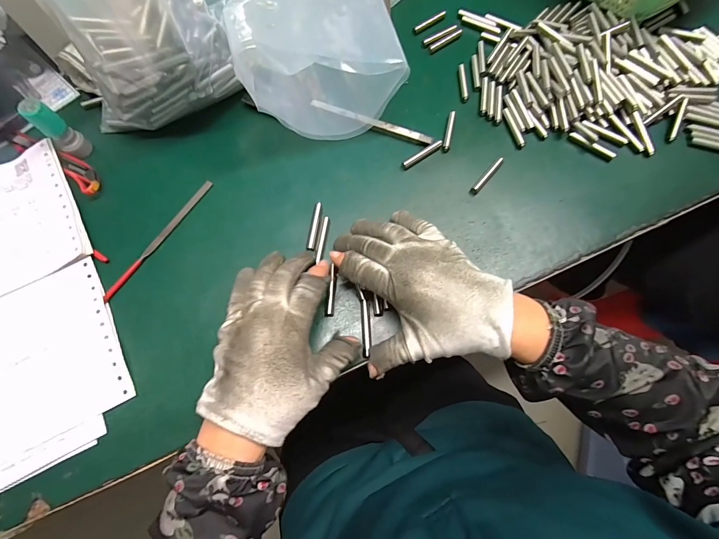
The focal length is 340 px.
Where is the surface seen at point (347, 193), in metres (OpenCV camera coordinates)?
(-0.012, -0.076, 0.337)

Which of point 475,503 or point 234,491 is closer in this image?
point 234,491

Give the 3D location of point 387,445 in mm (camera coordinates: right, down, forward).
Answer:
(33, 206, 393)

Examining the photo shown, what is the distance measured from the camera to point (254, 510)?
21.2 centimetres

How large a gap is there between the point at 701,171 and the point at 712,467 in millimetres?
298

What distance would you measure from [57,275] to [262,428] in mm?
249

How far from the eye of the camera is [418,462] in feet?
1.131

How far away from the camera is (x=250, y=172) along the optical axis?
34.9 centimetres

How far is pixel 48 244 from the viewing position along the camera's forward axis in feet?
1.016

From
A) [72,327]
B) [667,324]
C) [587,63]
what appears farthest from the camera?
[667,324]

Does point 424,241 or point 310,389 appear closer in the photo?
point 310,389

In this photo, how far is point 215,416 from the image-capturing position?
0.225m

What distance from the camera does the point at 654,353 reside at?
0.777 ft

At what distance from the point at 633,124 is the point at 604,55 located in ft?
0.280

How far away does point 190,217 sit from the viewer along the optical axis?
0.331 m

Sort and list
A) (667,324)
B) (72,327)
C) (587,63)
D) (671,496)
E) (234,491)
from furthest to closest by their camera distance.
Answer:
(667,324) → (587,63) → (72,327) → (671,496) → (234,491)

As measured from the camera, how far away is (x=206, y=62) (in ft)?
1.015

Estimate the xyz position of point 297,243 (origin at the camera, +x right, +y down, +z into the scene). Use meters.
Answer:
(-0.059, -0.025, 0.318)

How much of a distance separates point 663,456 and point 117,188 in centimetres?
52.3

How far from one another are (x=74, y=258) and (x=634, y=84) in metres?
0.584

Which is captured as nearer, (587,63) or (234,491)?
(234,491)

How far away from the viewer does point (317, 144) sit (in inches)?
13.69

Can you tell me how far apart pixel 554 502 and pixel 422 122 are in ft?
1.142
